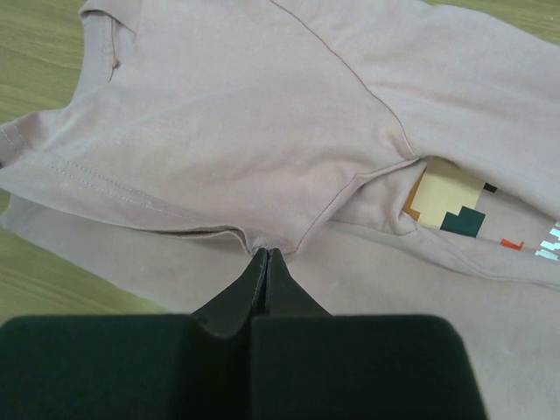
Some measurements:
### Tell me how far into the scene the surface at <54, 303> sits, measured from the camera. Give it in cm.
25.1 centimetres

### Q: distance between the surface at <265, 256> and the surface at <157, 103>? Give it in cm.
15.3 centimetres

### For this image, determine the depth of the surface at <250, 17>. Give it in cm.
23.6 centimetres

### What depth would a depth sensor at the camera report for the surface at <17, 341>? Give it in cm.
3.3 centimetres

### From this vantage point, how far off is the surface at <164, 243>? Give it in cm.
23.8 centimetres

